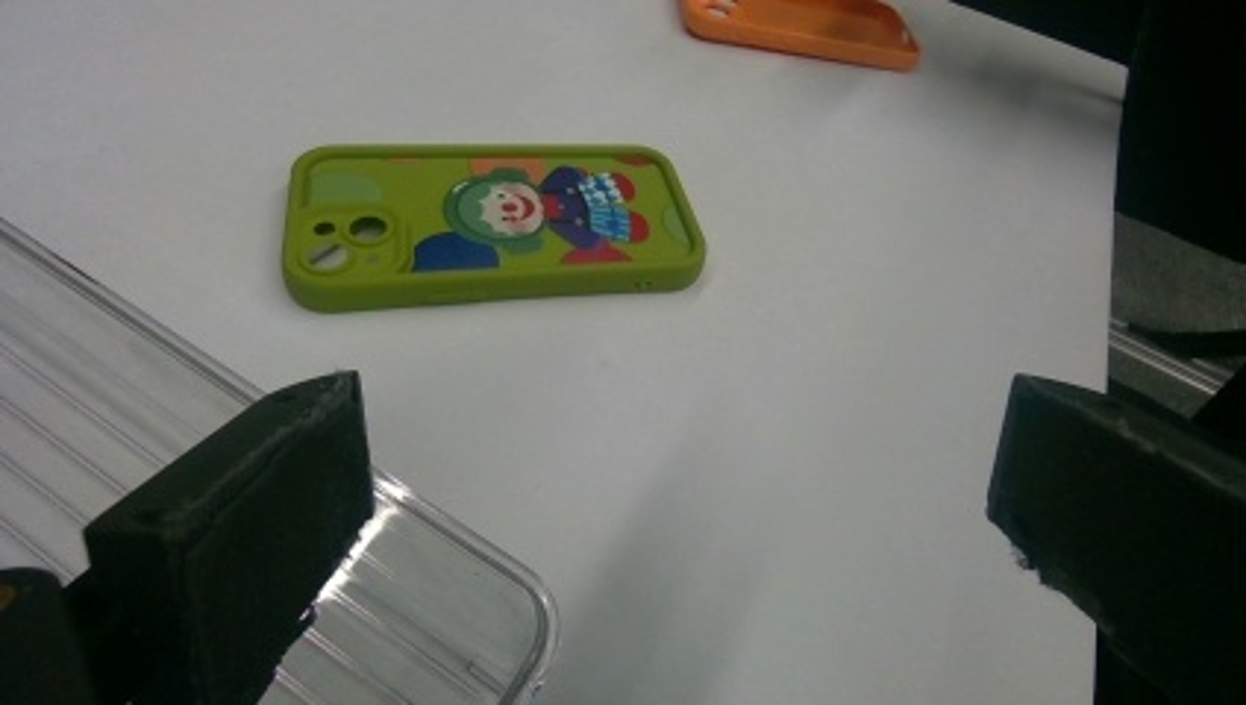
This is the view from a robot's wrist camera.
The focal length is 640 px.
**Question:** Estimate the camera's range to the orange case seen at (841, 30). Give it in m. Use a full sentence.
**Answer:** The depth of the orange case seen at (841, 30) is 0.414 m.

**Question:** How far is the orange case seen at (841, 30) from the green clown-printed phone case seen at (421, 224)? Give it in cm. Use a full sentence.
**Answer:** The Euclidean distance from the orange case seen at (841, 30) to the green clown-printed phone case seen at (421, 224) measures 32.9 cm.

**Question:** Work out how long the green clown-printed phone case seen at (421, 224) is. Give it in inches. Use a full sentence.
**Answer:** Along its longest axis, the green clown-printed phone case seen at (421, 224) measures 5.8 in.

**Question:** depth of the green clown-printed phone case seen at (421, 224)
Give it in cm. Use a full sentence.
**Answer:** The distance from the camera to the green clown-printed phone case seen at (421, 224) is 22.9 cm.

